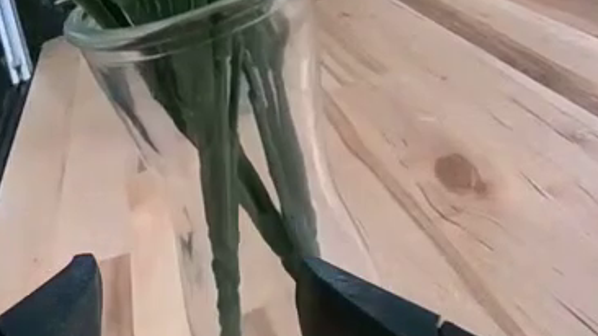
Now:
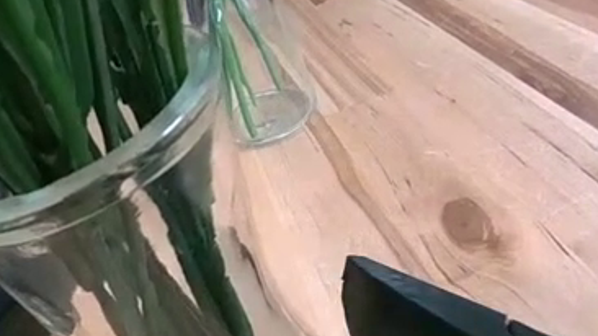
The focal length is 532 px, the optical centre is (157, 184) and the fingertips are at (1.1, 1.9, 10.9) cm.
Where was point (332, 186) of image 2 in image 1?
[338, 147]
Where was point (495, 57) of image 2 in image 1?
[482, 44]
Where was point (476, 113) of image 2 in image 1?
[464, 88]
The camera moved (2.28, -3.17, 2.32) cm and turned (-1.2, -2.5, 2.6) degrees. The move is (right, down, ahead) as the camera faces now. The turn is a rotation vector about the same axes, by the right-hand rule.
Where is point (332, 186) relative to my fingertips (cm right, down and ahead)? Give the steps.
Match in image 1: (338, 147)
Lens distortion: small
Without the rotation = (338, 147) rotated by (1.2, 2.5, -2.6) degrees = (362, 126)
Parallax in y = 126 − 186 = -60 px
Pixels from centre = 126 − 184 = -58 px
Depth = (focal length × move down − pixels from centre × move ahead) / parallax = (532 × (-3.17) − (-58) × 2.32) / (-60) = (-1686.44 − (-134.56)) / (-60) = -1551.88 / (-60) = 25.9 cm
Right of the camera = (x − centre x) × depth / focal length = (332 − 157) × 25.9 / 532 = 8.5 cm
Down from the camera = (y − centre y) × depth / focal length = (186 − 184) × 25.9 / 532 = 0.1 cm
Offset = (right, down, depth) − fingertips = (8.5, 0.1, 25.9) − (1.1, 1.9, 10.9) = (7.4, -1.8, 15.0) cm
Between the fingers? no
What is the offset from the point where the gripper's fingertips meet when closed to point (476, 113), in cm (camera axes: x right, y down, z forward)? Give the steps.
Match in image 1: (464, 88)
Lens distortion: small
Without the rotation = (464, 88) rotated by (1.2, 2.5, -2.6) degrees = (492, 59)
Parallax in y = 59 − 113 = -54 px
Pixels from centre = 59 − 184 = -125 px
Depth = (focal length × move down − pixels from centre × move ahead) / parallax = (532 × (-3.17) − (-125) × 2.32) / (-54) = (-1686.44 − (-290)) / (-54) = -1396.44 / (-54) = 25.9 cm
Right of the camera ≈ 15.7 cm
Down from the camera ≈ -3.5 cm
Offset = (right, down, depth) − fingertips = (15.7, -3.5, 25.9) − (1.1, 1.9, 10.9) = (14.6, -5.4, 15.0) cm
Between the fingers? no
